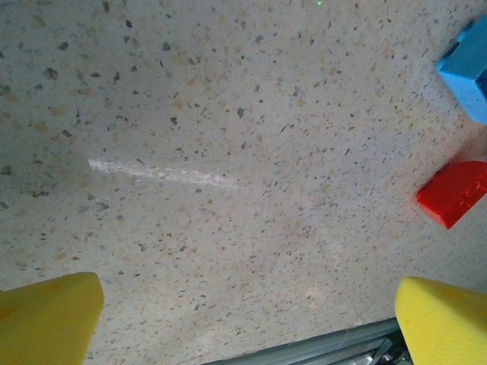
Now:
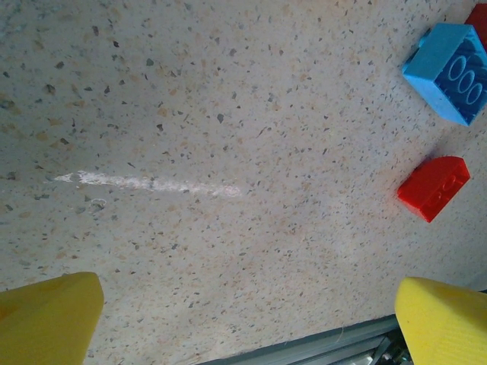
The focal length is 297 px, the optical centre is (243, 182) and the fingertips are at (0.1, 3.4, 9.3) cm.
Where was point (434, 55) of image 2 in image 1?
[477, 51]
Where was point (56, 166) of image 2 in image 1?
[57, 161]
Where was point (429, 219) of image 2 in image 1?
[448, 226]
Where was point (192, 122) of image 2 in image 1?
[209, 116]
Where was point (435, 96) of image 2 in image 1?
[471, 96]
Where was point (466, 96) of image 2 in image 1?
out of view
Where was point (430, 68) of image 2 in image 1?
[471, 65]
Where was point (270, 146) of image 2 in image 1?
[291, 144]
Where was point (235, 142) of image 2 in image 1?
[254, 139]
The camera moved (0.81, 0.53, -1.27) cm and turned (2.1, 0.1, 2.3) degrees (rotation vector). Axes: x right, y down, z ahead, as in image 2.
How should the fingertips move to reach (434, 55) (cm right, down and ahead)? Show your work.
Match in image 1: (477, 51)
Lens distortion: small
Corrected for the turn = (477, 51) rotated by (-2.1, -0.1, -2.3) degrees = (467, 55)
Parallax in x = 467 - 434 = 33 px
Pixels from centre = 467 - 243 = 224 px
Depth = (focal length * move right - pixels from centre * move ahead) / parallax = (297 * 0.81 - 224 * (-1.27)) / 33 = (240.57 - (-284.48)) / 33 = 525.05 / 33 = 15.9 cm
Right of the camera ≈ 10.4 cm
Down from the camera ≈ -6.9 cm
Offset = (right, down, depth) - fingertips = (10.4, -6.9, 15.9) - (0.1, 3.4, 9.3) = (10.3, -10.3, 6.6) cm
Between the fingers? no
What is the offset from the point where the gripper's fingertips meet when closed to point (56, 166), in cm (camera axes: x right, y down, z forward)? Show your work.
Match in image 1: (57, 161)
Lens distortion: small
Corrected for the turn = (57, 161) rotated by (-2.1, -0.1, -2.3) degrees = (56, 179)
Parallax in y = 179 - 166 = 13 px
Pixels from centre = 179 - 182 = -3 px
Depth = (focal length * move down - pixels from centre * move ahead) / parallax = (297 * 0.53 - (-3) * (-1.27)) / 13 = (157.41 - 3.81) / 13 = 153.6 / 13 = 11.8 cm
Right of the camera = (x - centre x) * depth / focal length = (56 - 243) * 11.8 / 297 = -7.4 cm
Down from the camera = (y - centre y) * depth / focal length = (166 - 182) * 11.8 / 297 = -0.6 cm
Offset = (right, down, depth) - fingertips = (-7.4, -0.6, 11.8) - (0.1, 3.4, 9.3) = (-7.5, -4.0, 2.5) cm
Between the fingers? no
